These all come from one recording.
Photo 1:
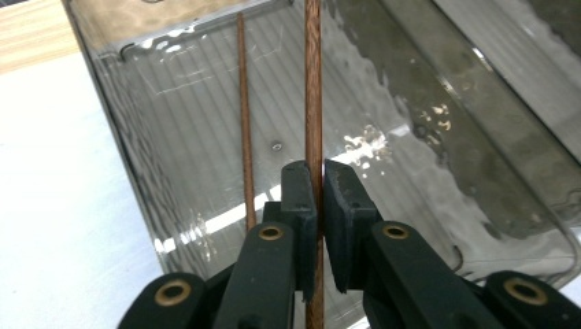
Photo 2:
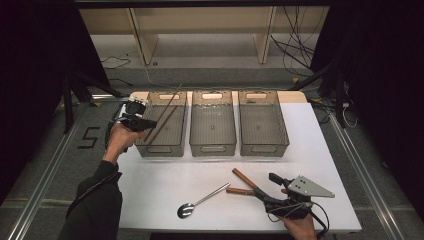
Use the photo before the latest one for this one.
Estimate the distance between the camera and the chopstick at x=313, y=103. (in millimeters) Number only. 94
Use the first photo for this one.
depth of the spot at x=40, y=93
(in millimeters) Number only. 217
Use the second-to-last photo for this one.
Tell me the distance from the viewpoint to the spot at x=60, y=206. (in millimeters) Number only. 189
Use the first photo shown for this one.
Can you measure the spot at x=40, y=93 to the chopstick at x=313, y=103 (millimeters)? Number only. 230
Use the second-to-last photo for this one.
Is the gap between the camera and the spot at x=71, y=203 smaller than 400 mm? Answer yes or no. yes
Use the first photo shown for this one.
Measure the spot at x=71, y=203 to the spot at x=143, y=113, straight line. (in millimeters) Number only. 75
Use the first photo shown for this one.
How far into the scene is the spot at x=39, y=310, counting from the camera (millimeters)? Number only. 167
